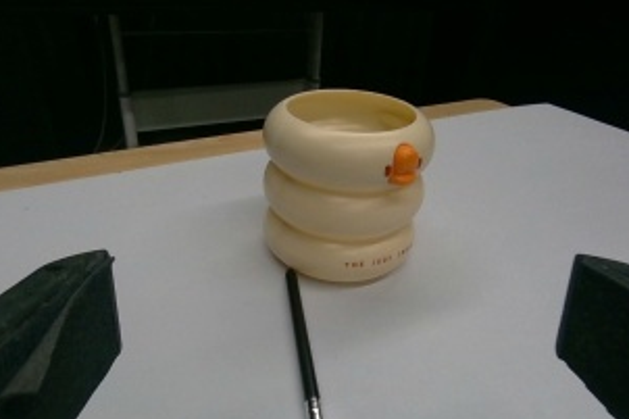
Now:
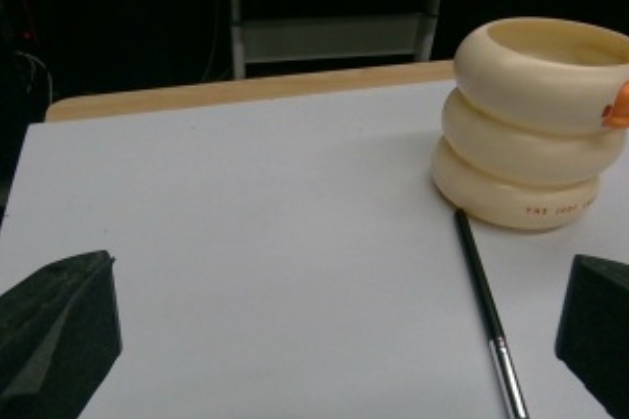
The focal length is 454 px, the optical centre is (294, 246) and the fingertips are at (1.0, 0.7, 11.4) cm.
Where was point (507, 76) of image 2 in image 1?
[302, 145]
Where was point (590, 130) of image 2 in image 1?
[381, 188]
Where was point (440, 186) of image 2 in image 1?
[272, 248]
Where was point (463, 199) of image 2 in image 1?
[290, 259]
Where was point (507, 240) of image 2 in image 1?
[334, 295]
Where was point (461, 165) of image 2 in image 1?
[283, 228]
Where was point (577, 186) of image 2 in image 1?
[388, 238]
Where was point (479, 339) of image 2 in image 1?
[296, 400]
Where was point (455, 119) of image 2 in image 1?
[272, 186]
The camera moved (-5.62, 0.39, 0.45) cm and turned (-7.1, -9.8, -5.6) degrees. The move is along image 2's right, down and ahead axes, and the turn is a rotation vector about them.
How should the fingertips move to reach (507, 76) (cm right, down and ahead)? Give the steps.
Match in image 1: (302, 145)
Lens distortion: small
Without the rotation = (302, 145) rotated by (7.1, 9.8, 5.6) degrees = (396, 86)
Disparity in x = 396 − 507 = -111 px
Pixels from centre = 396 − 294 = 102 px
Depth = (focal length × move right − pixels from centre × move ahead) ÷ disparity = (454 × (-5.62) − 102 × 0.45) ÷ (-111) = (-2551.48 − 45.9) ÷ (-111) = -2597.38 ÷ (-111) = 23.4 cm
Right of the camera ≈ 11.1 cm
Down from the camera ≈ -8.9 cm
Offset = (right, down, depth) − fingertips = (11.1, -8.9, 23.4) − (1.0, 0.7, 11.4) = (10.1, -9.6, 12.0) cm
If I closed now, would that point be between the fingertips? no
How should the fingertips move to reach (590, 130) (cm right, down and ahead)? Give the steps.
Match in image 1: (381, 188)
Lens distortion: small
Without the rotation = (381, 188) rotated by (7.1, 9.8, 5.6) degrees = (477, 139)
Disparity in x = 477 − 590 = -113 px
Pixels from centre = 477 − 294 = 183 px
Depth = (focal length × move right − pixels from centre × move ahead) ÷ disparity = (454 × (-5.62) − 183 × 0.45) ÷ (-113) = (-2551.48 − 82.35) ÷ (-113) = -2633.83 ÷ (-113) = 23.3 cm
Right of the camera ≈ 15.4 cm
Down from the camera ≈ -6.0 cm
Offset = (right, down, depth) − fingertips = (15.4, -6.0, 23.3) − (1.0, 0.7, 11.4) = (14.4, -6.7, 11.9) cm
If I closed now, would that point be between the fingertips? no
